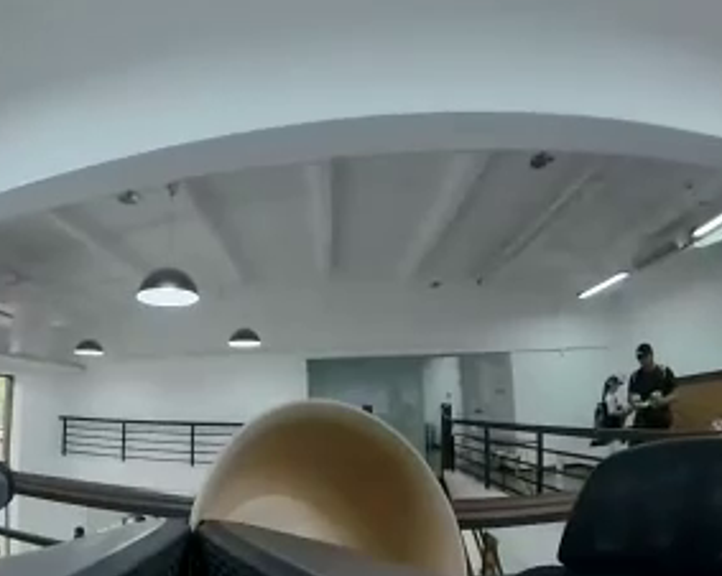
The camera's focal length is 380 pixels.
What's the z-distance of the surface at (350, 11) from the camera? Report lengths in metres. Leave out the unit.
1.48
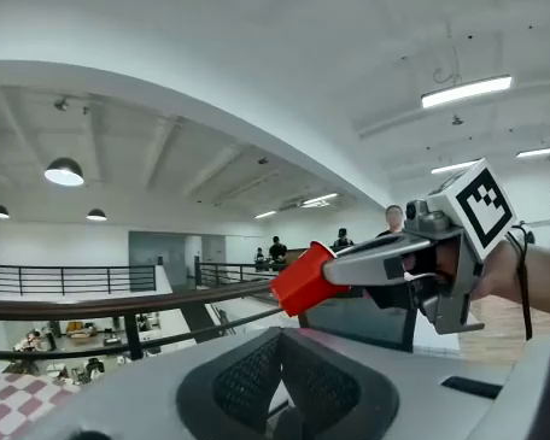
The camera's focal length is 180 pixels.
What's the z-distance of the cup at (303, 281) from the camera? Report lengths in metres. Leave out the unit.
0.19
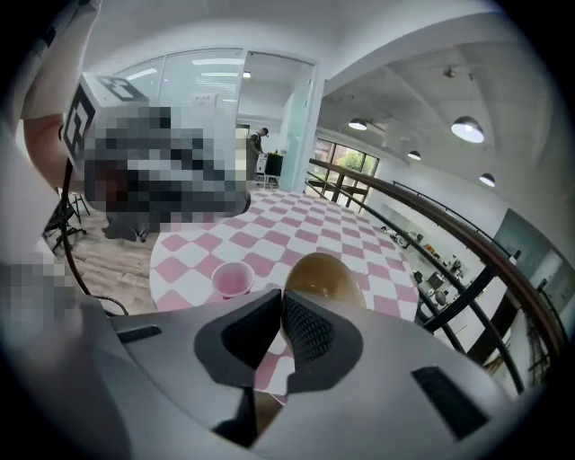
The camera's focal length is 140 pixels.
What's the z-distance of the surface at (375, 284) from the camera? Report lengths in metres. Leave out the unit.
0.34
